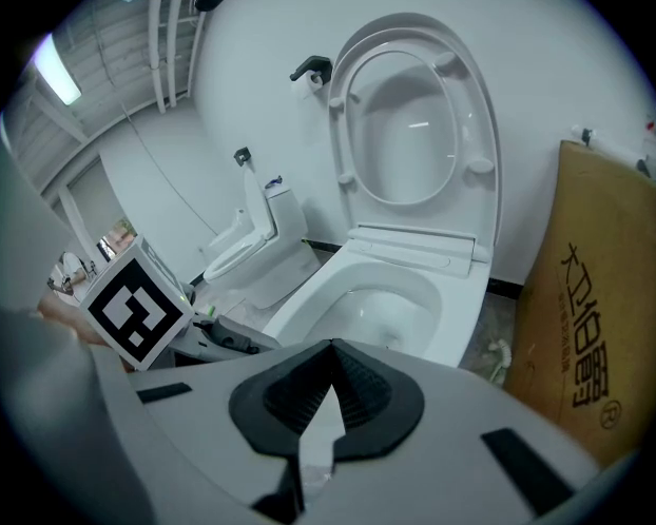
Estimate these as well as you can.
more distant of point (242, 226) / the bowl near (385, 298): Point (242, 226).
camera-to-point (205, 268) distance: 2.06 m.
